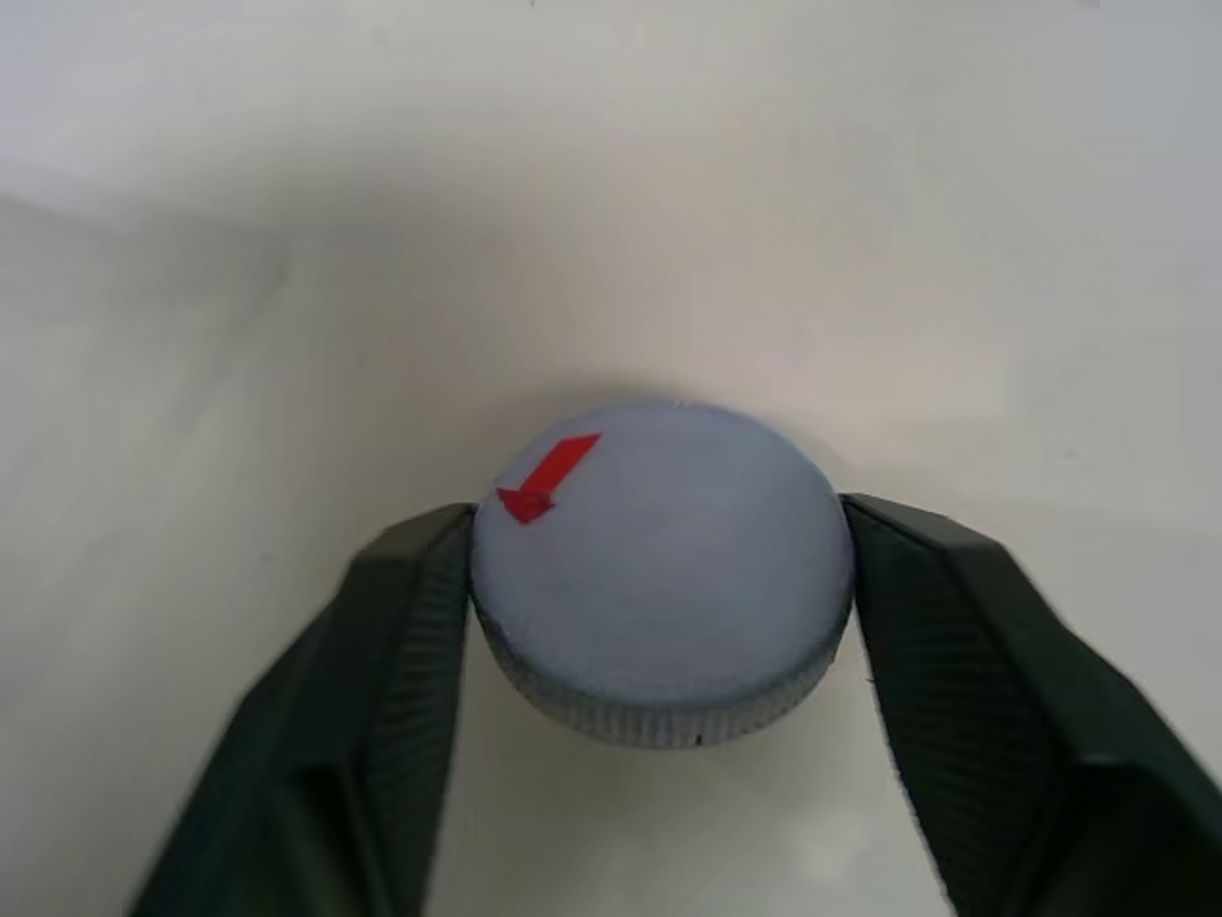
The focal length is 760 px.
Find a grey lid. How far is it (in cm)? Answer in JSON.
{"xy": [669, 610], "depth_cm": 8.4}
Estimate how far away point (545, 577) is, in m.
0.09
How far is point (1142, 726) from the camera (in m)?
0.06
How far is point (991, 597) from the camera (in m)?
0.07
